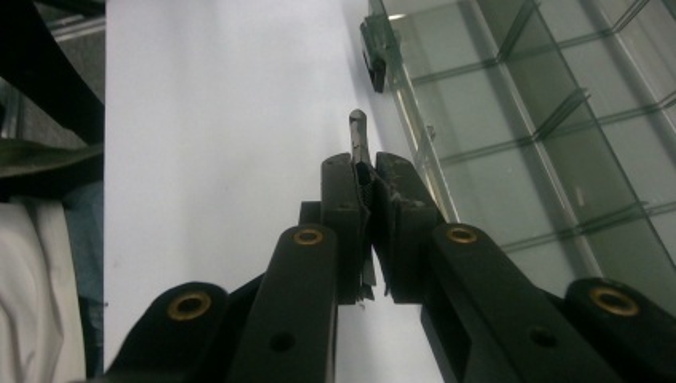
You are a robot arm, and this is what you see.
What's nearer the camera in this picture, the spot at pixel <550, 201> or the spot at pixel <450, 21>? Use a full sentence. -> Of the spot at pixel <550, 201> and the spot at pixel <450, 21>, the one in front from the camera's view is the spot at pixel <550, 201>.
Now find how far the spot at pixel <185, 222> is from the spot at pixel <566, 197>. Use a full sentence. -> The distance from the spot at pixel <566, 197> to the spot at pixel <185, 222> is 18.7 cm.
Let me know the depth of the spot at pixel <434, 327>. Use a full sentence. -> Seen from the camera, the spot at pixel <434, 327> lies at a depth of 7.6 cm.
